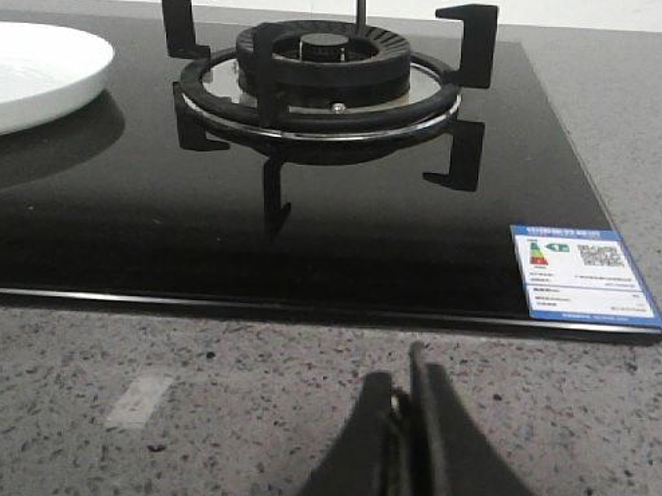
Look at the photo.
Looking at the gripper, is the blue label at (x=586, y=276) off to its left or its right?
right
Determine the axial distance between the fingertips and the blue label at (x=586, y=276).
about 0.135 metres
